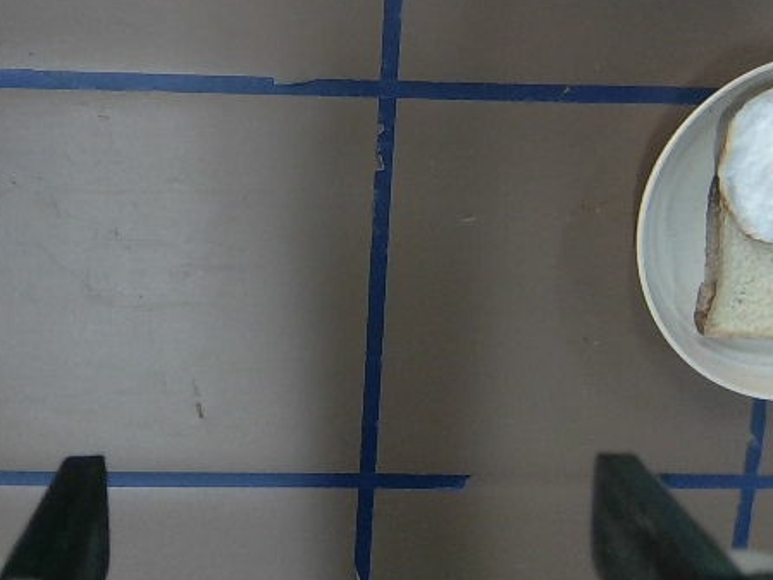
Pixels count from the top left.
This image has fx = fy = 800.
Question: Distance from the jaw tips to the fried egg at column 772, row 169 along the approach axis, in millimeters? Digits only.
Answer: 282

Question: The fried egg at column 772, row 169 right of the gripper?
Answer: Yes

